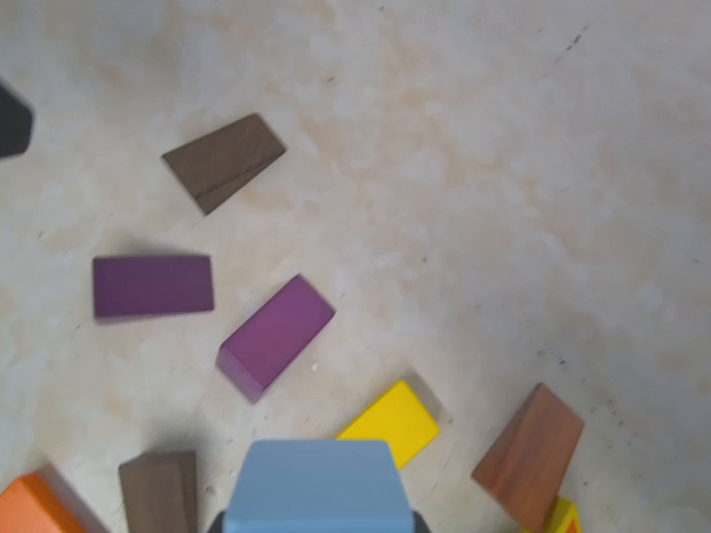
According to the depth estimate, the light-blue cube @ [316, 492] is 7 cm from the camera.
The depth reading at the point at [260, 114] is 26 cm.
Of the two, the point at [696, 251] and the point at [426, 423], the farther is the point at [696, 251].
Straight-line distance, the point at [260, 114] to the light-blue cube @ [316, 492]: 23 cm.
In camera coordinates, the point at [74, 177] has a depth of 25 cm.
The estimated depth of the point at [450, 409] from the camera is 24 cm.
